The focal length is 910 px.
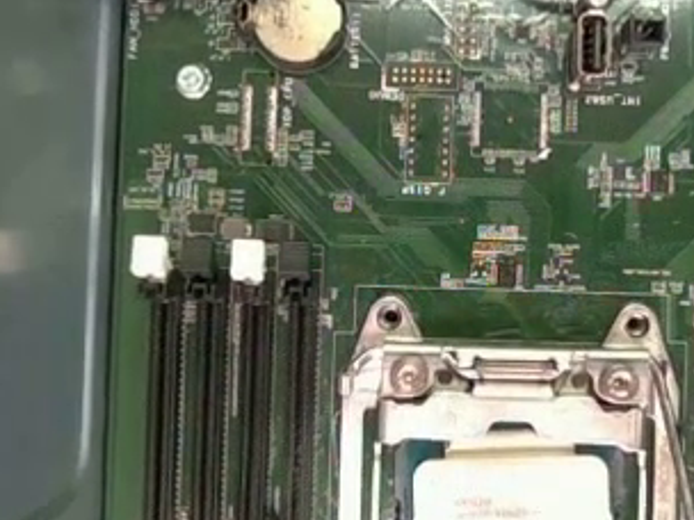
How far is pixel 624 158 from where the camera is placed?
201 mm

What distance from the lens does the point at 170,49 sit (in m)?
0.210

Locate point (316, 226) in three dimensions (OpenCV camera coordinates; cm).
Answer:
(-0.7, -0.8, 20.7)

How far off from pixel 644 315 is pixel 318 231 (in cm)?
7.6

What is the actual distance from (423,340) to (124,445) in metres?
0.071

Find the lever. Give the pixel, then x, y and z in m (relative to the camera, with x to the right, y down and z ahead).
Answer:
(690, 500), at (0.076, 0.054, 0.197)

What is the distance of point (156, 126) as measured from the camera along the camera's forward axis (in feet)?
0.689

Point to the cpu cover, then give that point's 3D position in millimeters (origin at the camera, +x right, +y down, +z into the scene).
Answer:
(507, 397), at (35, 30, 197)

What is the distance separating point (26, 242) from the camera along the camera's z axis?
0.569 feet

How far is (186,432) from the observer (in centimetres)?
20.8

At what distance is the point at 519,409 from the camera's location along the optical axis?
19.6 cm

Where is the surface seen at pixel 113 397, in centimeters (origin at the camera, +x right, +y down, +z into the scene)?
(-5.2, 3.1, 21.0)

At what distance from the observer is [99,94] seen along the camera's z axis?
20.4 cm

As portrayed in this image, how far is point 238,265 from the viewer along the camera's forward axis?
19.0 cm

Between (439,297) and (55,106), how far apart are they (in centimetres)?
8.9

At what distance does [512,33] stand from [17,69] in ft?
0.342
